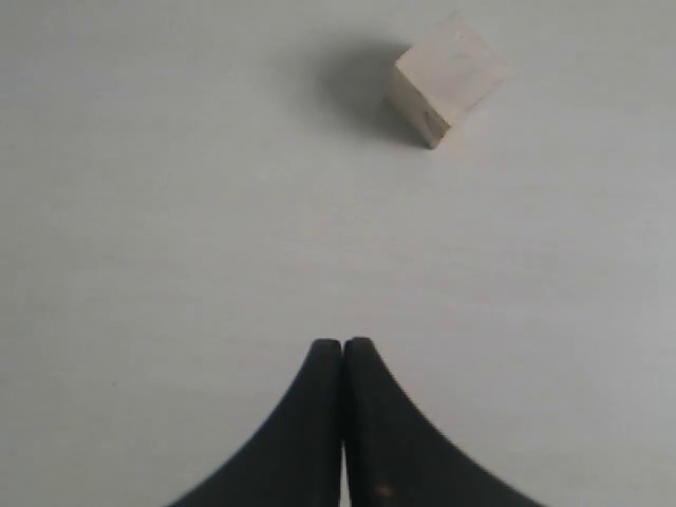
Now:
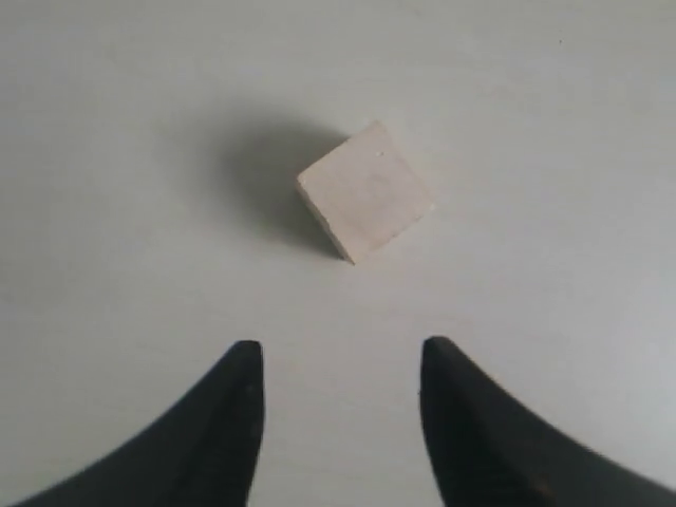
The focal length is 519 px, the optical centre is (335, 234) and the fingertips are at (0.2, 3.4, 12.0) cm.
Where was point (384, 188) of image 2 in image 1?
[466, 63]
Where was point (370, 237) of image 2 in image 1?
[459, 102]
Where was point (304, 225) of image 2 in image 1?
[394, 123]
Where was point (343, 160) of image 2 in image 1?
[431, 44]
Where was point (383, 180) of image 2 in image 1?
[465, 57]
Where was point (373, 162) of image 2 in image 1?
[455, 44]
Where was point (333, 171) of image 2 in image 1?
[423, 53]
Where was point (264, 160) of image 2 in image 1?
[355, 75]
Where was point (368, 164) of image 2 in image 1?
[451, 46]
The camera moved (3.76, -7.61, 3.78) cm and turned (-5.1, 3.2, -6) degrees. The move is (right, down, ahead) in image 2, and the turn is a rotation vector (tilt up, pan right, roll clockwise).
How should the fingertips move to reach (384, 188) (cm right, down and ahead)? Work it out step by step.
In image 1: (466, 63)
Lens distortion: small
Without the rotation = (466, 63) rotated by (5.1, -3.2, 6) degrees = (459, 27)
Parallax in y = 27 − 188 = -161 px
Pixels from centre = 27 − 234 = -207 px
Depth = (focal length × move down − pixels from centre × move ahead) ÷ parallax = (519 × (-7.61) − (-207) × 3.78) ÷ (-161) = (-3949.59 − (-782.46)) ÷ (-161) = -3167.13 ÷ (-161) = 19.7 cm
Right of the camera = (x − centre x) × depth ÷ focal length = (384 − 335) × 19.7 ÷ 519 = 1.9 cm
Down from the camera = (y − centre y) × depth ÷ focal length = (188 − 234) × 19.7 ÷ 519 = -1.7 cm
From the fingertips = (right, down, depth) − fingertips = (1.9, -1.7, 19.7) − (0.2, 3.4, 12.0) = (1.7, -5.1, 7.7) cm
Between the fingers? no
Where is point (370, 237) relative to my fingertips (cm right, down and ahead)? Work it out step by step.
In image 1: (459, 102)
Lens distortion: small
Without the rotation = (459, 102) rotated by (5.1, -3.2, 6) degrees = (447, 66)
Parallax in y = 66 − 237 = -171 px
Pixels from centre = 66 − 234 = -168 px
Depth = (focal length × move down − pixels from centre × move ahead) ÷ parallax = (519 × (-7.61) − (-168) × 3.78) ÷ (-171) = (-3949.59 − (-635.04)) ÷ (-171) = -3314.55 ÷ (-171) = 19.4 cm
Right of the camera = (x − centre x) × depth ÷ focal length = (370 − 335) × 19.4 ÷ 519 = 1.3 cm
Down from the camera = (y − centre y) × depth ÷ focal length = (237 − 234) × 19.4 ÷ 519 = 0.1 cm
From the fingertips = (right, down, depth) − fingertips = (1.3, 0.1, 19.4) − (0.2, 3.4, 12.0) = (1.1, -3.3, 7.4) cm
Between the fingers? no
